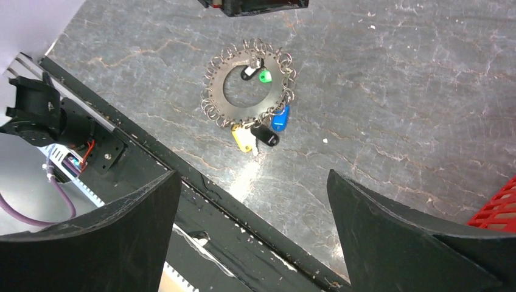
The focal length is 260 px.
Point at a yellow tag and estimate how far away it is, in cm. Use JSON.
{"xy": [242, 139], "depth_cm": 42.7}
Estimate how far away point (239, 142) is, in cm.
42.7
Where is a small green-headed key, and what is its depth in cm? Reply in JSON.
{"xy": [264, 75], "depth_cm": 44.4}
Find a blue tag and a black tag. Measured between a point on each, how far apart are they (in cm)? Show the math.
Blue tag: at (280, 118), depth ~ 41.4 cm
Black tag: at (264, 135), depth ~ 41.4 cm
Offset across the image ~ 3.7 cm
Depth offset = 41.4 - 41.4 = 0.0 cm
Total distance = sqrt(offset across the image**2 + depth offset**2) = sqrt(3.7**2 + 0.0**2) = 3.7 cm
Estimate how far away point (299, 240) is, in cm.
37.1
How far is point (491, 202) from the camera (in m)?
0.304
